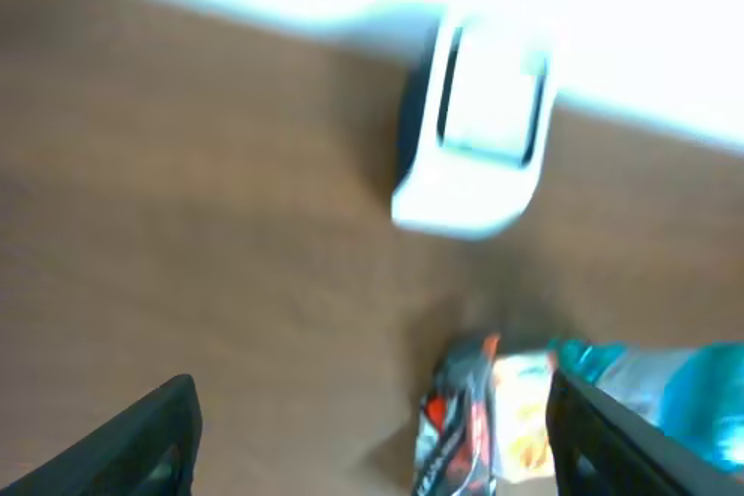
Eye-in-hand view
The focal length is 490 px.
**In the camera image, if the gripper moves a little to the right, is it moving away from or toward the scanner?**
Toward.

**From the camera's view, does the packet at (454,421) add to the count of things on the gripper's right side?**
Yes.

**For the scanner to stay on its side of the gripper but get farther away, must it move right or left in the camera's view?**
Right.

